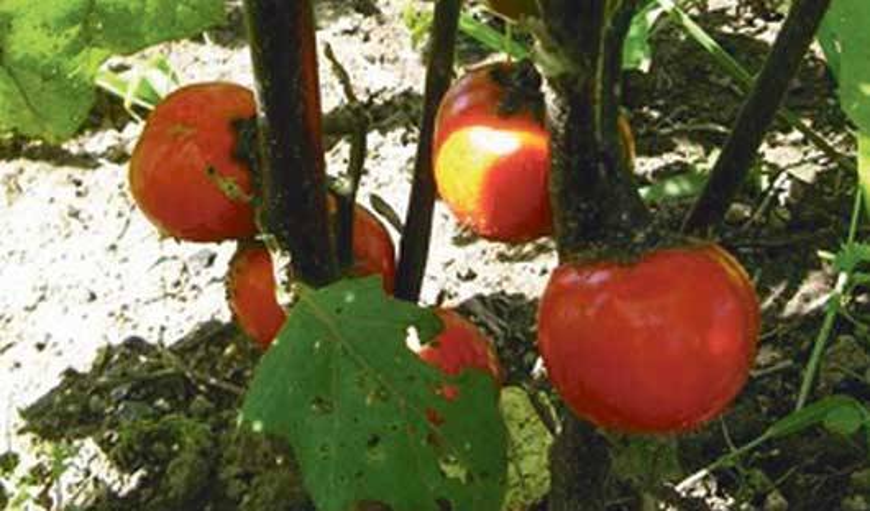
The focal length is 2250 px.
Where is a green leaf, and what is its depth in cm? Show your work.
Location: (810, 416)
Edge pixels: (762, 436), (854, 400)
Size in pixels = √((854 − 762)² + (436 − 400)²) = 99 px
Real size ≈ 3.4 cm
Depth = focal length × real size / size in pixels = 2250 × 3.4 / 99 = 77.3 cm
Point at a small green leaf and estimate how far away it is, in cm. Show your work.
Location: (491, 38)
Edge pixels: (460, 20), (527, 56)
Size in pixels = √((527 − 460)² + (56 − 20)²) = 76 px
Real size ≈ 3.1 cm
Depth = focal length × real size / size in pixels = 2250 × 3.1 / 76 = 91.8 cm
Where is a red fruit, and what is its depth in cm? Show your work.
Location: (650, 337)
Edge pixels: (540, 352), (759, 321)
Size in pixels = √((759 − 540)² + (352 − 321)²) = 221 px
Real size ≈ 5.9 cm
Depth = focal length × real size / size in pixels = 2250 × 5.9 / 221 = 60.1 cm
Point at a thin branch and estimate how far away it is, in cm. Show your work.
Location: (352, 165)
Edge pixels: (330, 46), (348, 267)
Size in pixels = √((348 − 330)² + (267 − 46)²) = 222 px
Real size ≈ 7.0 cm
Depth = focal length × real size / size in pixels = 2250 × 7.0 / 222 = 70.9 cm
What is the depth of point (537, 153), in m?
0.665
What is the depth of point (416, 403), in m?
0.677
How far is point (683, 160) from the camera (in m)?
0.969
